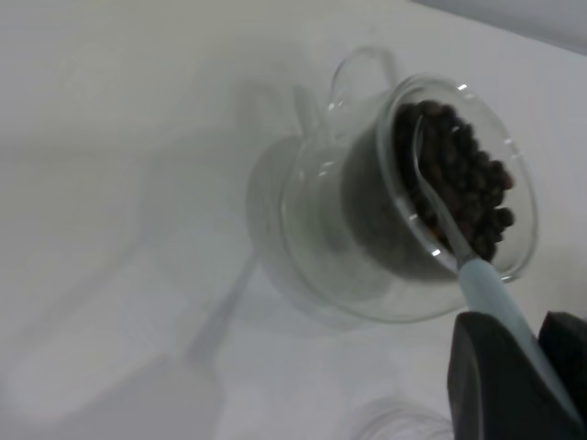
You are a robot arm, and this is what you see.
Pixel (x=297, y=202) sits 27 cm from the camera.
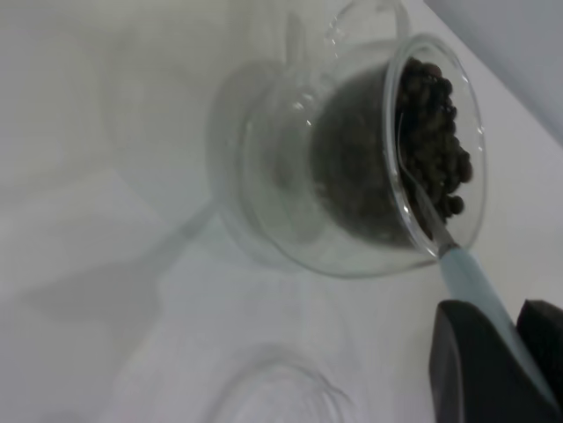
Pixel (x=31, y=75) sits 17 cm from the camera.
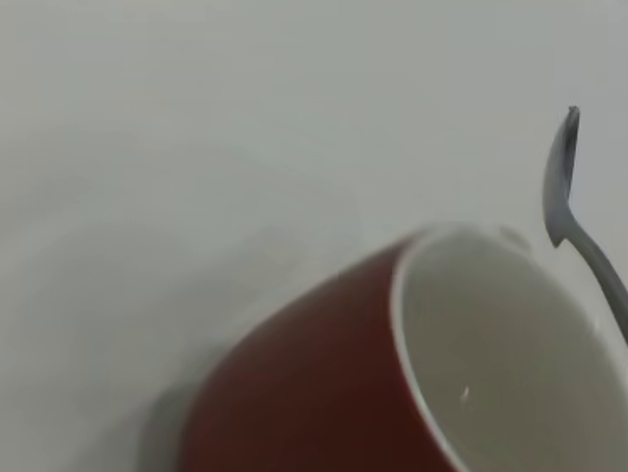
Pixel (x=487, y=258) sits 24 cm from the camera.
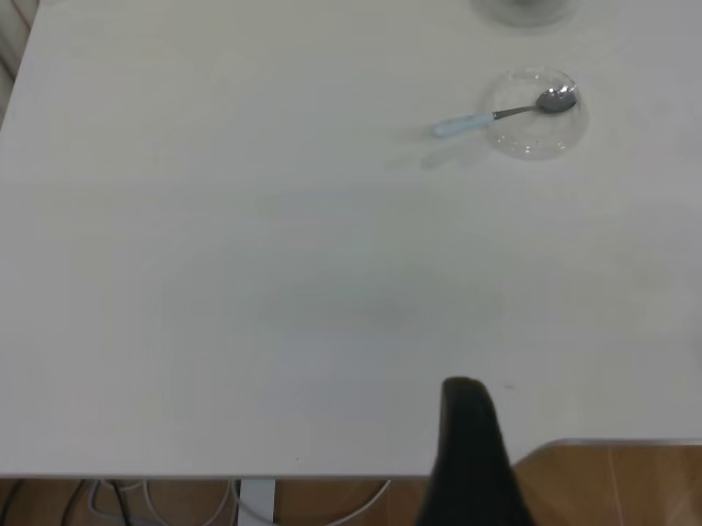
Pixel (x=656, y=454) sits 126 cm from the camera.
